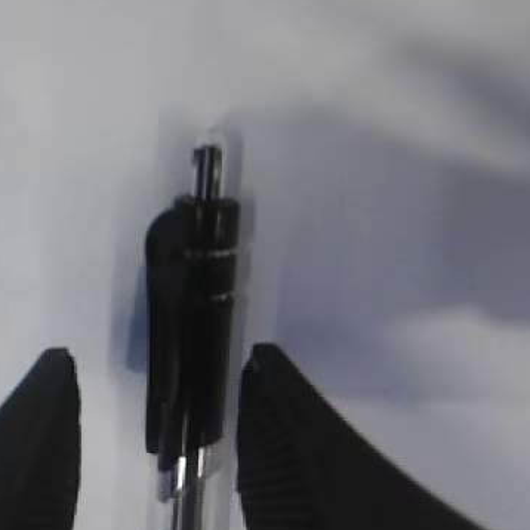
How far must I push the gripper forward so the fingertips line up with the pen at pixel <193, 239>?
0.8 centimetres.
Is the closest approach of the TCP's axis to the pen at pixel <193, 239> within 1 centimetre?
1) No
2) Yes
1) No
